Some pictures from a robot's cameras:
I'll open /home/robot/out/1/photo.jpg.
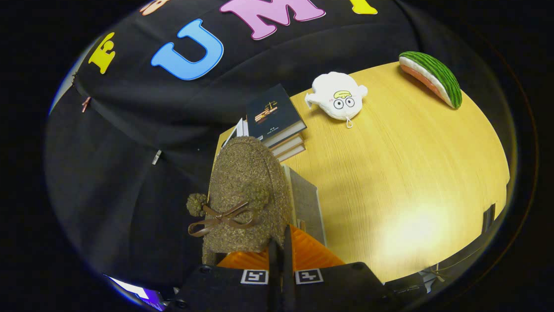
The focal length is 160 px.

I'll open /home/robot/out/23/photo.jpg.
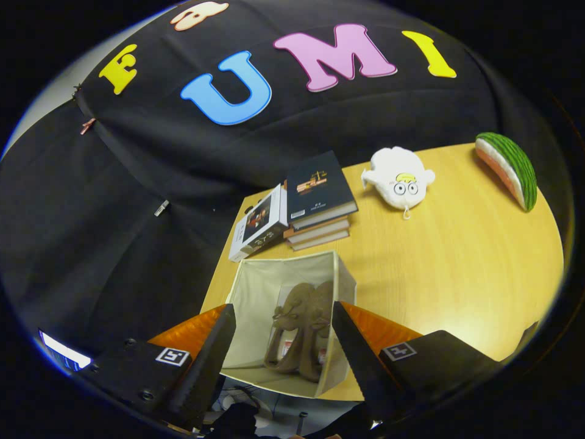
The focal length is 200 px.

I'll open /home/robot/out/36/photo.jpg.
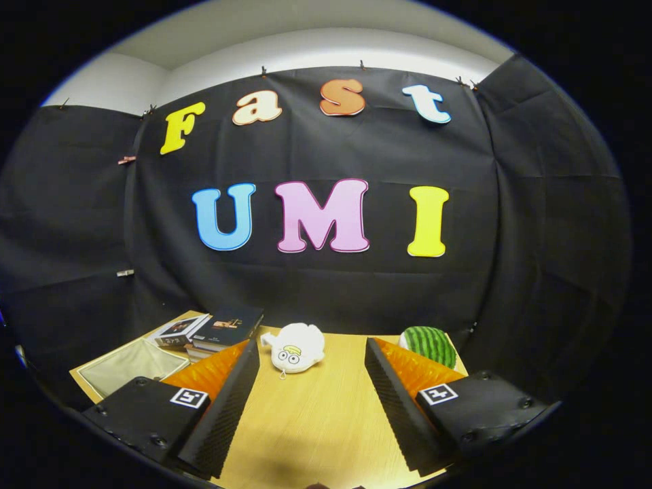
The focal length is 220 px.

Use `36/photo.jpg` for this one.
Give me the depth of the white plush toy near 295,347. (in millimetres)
approx. 545 millimetres
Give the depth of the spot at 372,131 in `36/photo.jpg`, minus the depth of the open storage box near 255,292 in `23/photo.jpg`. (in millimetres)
388 millimetres
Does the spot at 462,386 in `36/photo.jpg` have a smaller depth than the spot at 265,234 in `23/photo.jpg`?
yes
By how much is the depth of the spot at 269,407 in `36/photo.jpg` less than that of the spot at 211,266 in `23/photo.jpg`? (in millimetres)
728 millimetres
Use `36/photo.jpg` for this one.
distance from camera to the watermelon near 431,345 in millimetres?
approx. 435 millimetres
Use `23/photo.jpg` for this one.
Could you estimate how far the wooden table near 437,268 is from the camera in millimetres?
approx. 335 millimetres
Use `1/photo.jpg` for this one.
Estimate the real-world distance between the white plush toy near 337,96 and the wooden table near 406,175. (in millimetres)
approx. 313 millimetres
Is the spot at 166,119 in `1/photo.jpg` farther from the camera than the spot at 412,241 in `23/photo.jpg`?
yes
